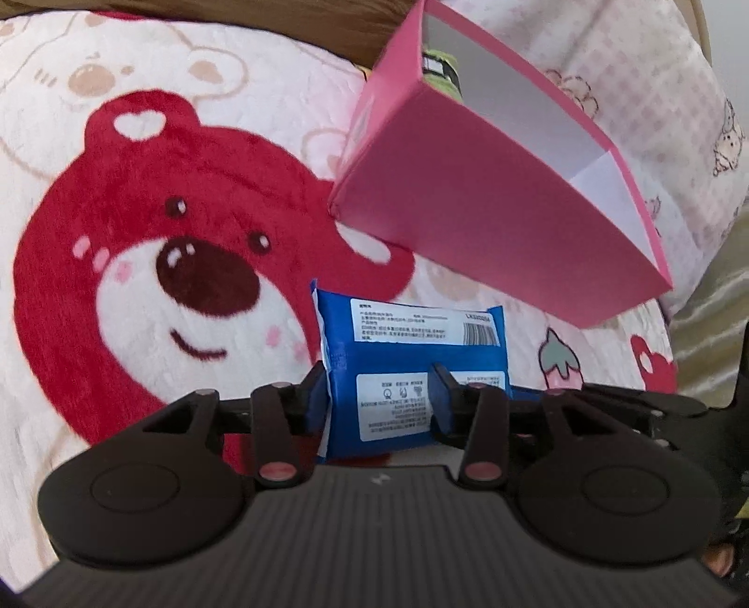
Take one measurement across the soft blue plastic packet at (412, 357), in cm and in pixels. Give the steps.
Physical span ≈ 6.6 cm
Edges: (411, 305), (416, 447)
Apparent span = √((416 − 411)² + (447 − 305)²) = 142 px
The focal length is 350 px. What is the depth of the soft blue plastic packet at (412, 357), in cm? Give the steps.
Depth = focal length × physical span ÷ apparent span = 350 × 6.6 ÷ 142 = 16.3 cm
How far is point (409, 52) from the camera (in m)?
0.160
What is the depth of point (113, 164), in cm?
14.8
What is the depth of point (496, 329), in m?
0.183
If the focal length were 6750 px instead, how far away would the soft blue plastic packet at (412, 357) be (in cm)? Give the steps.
Depth = focal length × physical span ÷ apparent span = 6750 × 6.6 ÷ 142 = 313.7 cm
